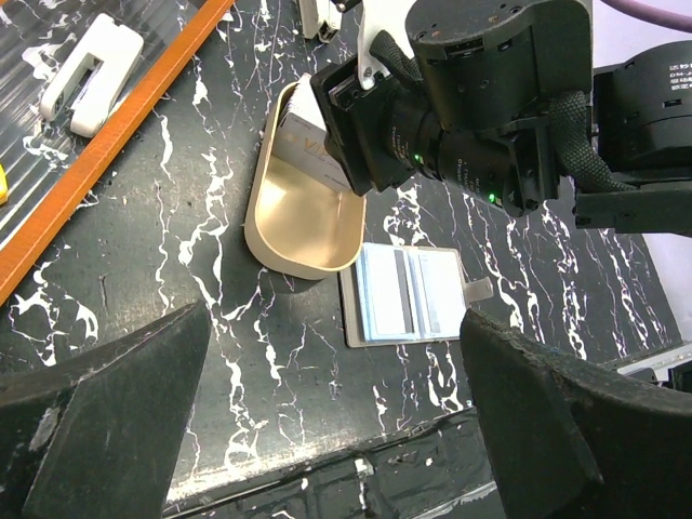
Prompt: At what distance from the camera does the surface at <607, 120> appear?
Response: about 20.0 centimeters

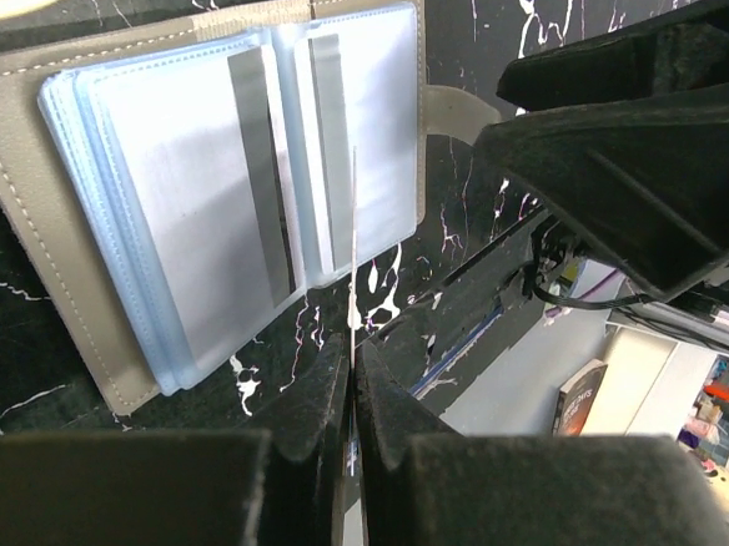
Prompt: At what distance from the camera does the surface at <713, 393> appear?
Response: about 305.6 centimeters

